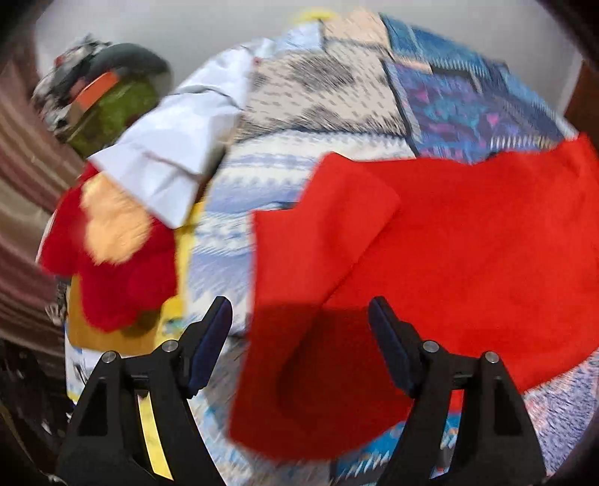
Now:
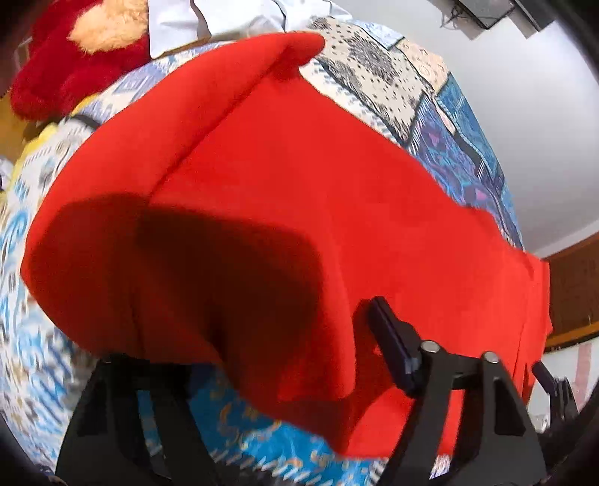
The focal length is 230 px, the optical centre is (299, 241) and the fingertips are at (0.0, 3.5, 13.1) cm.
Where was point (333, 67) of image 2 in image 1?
[306, 121]
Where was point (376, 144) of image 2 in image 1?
[378, 176]
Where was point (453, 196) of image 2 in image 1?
[470, 154]
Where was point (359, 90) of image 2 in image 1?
[340, 122]
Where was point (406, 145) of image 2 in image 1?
[409, 135]
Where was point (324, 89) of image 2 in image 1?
[319, 150]
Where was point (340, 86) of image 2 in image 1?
[326, 135]
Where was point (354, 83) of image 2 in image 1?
[332, 118]
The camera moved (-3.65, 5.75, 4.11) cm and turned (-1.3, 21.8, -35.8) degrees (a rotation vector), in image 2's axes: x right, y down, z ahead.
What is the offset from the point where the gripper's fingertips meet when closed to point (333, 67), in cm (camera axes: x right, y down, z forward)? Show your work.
Match in image 1: (306, 121)
Lens distortion: too large to triangulate
Depth by eye ≈ 21.7 cm
Right of the camera ≈ 4.1 cm
Down from the camera ≈ -20.9 cm
Offset = (right, down, depth) - fingertips = (4.1, -20.9, 21.7) - (0.0, 3.5, 13.1) = (4.1, -24.4, 8.6) cm
Would closing now pinch that exact spot? no
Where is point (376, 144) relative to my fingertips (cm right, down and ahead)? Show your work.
Match in image 1: (378, 176)
Lens distortion: too large to triangulate
Depth by eye ≈ 17.3 cm
Right of the camera ≈ 6.4 cm
Down from the camera ≈ -8.1 cm
Offset = (right, down, depth) - fingertips = (6.4, -8.1, 17.3) - (0.0, 3.5, 13.1) = (6.4, -11.6, 4.2) cm
Would closing now pinch that exact spot? no
